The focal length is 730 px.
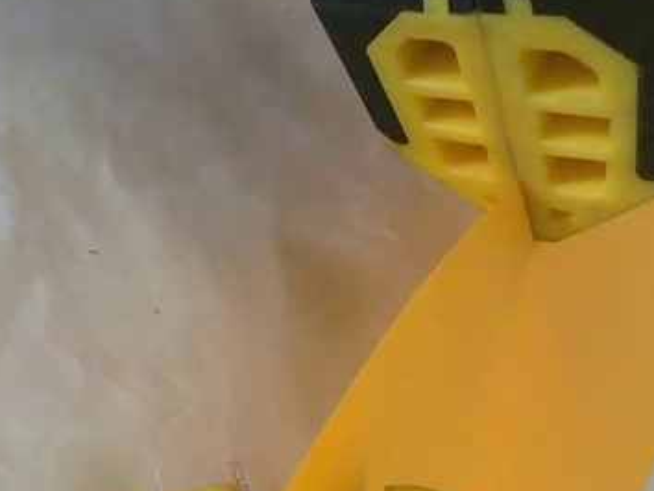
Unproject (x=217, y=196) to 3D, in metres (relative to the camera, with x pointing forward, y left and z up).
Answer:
(0.156, 0.024, 0.010)

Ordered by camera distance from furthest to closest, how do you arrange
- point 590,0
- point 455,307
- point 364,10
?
1. point 455,307
2. point 364,10
3. point 590,0

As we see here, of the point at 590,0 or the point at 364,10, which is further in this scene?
the point at 364,10

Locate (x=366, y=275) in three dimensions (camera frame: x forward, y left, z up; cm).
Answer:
(16.9, -0.9, -0.7)

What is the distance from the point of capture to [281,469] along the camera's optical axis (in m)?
0.140

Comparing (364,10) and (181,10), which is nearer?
(364,10)

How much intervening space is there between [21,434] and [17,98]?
0.213 ft

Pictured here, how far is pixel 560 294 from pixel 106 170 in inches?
3.81

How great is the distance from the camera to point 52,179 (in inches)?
5.43

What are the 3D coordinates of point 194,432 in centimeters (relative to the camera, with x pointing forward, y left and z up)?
(13.4, 2.4, -3.5)

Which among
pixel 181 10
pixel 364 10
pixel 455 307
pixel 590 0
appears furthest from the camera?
pixel 181 10

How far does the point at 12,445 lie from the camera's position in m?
0.117

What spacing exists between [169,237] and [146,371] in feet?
0.093

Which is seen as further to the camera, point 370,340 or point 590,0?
point 370,340

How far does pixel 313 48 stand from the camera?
188 mm

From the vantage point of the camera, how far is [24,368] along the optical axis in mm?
123

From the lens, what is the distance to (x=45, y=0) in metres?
0.152

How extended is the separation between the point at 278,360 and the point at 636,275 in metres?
0.093

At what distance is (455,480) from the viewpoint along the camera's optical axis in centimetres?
12.8

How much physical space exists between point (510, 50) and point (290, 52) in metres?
0.096

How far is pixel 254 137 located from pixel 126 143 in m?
0.031

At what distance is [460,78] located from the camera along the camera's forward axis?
0.109 m

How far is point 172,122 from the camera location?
0.157 metres
